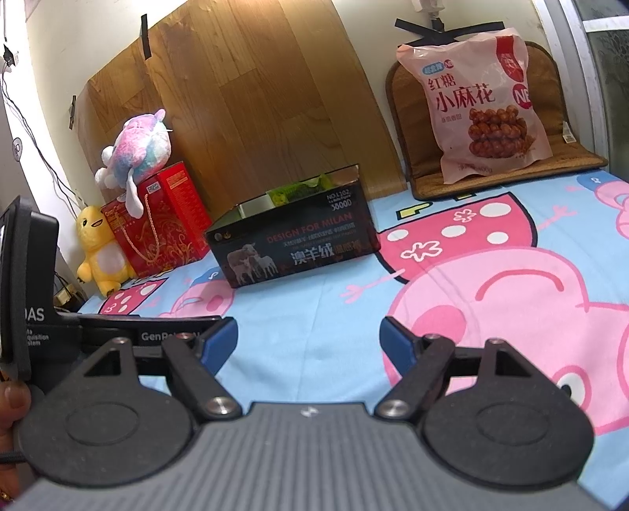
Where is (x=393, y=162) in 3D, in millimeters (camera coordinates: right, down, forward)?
(165, -170, 526)

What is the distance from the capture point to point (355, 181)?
0.30m

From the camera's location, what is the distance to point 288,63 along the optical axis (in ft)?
1.49

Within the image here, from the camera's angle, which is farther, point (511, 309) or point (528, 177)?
point (528, 177)

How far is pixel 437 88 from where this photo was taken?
0.36 metres

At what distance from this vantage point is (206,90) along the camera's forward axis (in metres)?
0.51

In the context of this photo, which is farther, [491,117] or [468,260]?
[491,117]

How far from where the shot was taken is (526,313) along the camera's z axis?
0.16 m

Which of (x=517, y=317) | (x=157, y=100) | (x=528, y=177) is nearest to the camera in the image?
(x=517, y=317)

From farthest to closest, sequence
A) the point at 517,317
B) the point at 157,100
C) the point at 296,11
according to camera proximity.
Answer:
the point at 157,100 → the point at 296,11 → the point at 517,317

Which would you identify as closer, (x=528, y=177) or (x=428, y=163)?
(x=528, y=177)

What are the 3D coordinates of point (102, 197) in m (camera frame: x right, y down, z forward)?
(-0.611, -0.162, 0.709)

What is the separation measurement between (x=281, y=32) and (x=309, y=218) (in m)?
0.38

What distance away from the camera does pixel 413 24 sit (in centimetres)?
38.6

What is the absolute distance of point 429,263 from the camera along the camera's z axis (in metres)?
0.27

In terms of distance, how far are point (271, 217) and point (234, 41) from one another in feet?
1.30

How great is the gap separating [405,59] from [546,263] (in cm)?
36.7

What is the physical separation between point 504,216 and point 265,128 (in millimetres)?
444

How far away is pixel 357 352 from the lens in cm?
20.8

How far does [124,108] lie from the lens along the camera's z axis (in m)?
0.56

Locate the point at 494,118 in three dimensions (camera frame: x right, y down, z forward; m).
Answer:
(0.282, -0.202, 0.342)

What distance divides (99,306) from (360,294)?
61.6 cm

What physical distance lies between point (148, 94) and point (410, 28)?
57.7 cm
